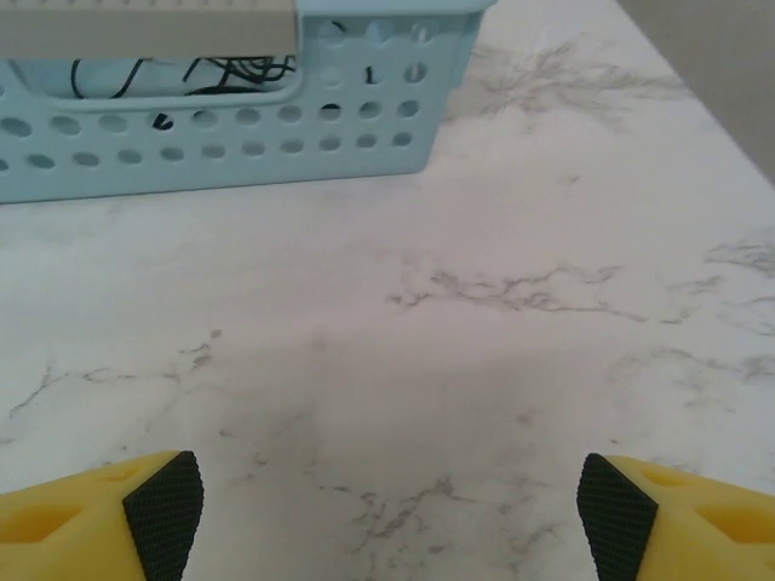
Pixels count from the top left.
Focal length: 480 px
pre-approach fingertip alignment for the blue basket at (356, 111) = left: 0 in and up: 2 in
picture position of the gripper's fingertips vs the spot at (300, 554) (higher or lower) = higher
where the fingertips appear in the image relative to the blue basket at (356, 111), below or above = below
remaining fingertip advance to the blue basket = 5 in
